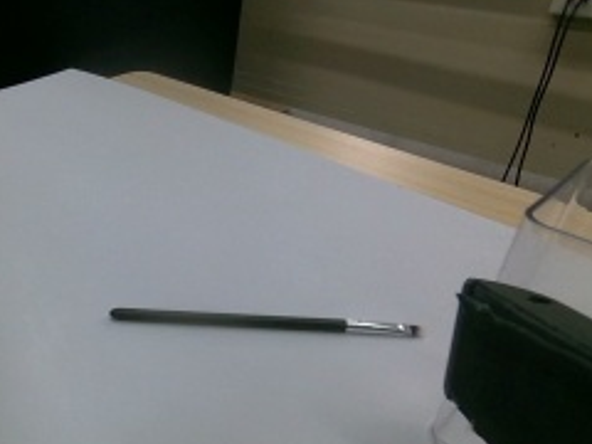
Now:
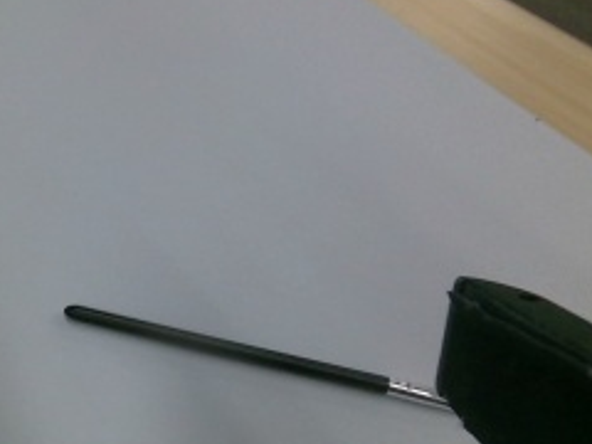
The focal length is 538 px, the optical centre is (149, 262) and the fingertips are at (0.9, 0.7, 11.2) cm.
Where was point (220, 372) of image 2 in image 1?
[230, 335]
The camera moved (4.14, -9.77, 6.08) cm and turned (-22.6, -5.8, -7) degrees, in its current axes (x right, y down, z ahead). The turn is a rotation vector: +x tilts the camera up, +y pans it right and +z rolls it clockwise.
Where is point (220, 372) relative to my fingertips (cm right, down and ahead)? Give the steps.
In image 1: (230, 335)
Lens distortion: small
With the camera's turn undone = (230, 335) rotated by (22.6, 5.8, 7) degrees = (293, 132)
Disparity in y = 132 - 372 = -240 px
Pixels from centre = 132 - 262 = -130 px
Depth = (focal length * move down - pixels from centre * move ahead) / disparity = (538 * (-9.77) - (-130) * 6.08) / (-240) = (-5256.26 - (-790.4)) / (-240) = -4465.86 / (-240) = 18.6 cm
Right of the camera = (x - centre x) * depth / focal length = (220 - 149) * 18.6 / 538 = 2.5 cm
Down from the camera = (y - centre y) * depth / focal length = (372 - 262) * 18.6 / 538 = 3.8 cm
From the fingertips = (right, down, depth) - fingertips = (2.5, 3.8, 18.6) - (0.9, 0.7, 11.2) = (1.6, 3.1, 7.4) cm
Between the fingers? no
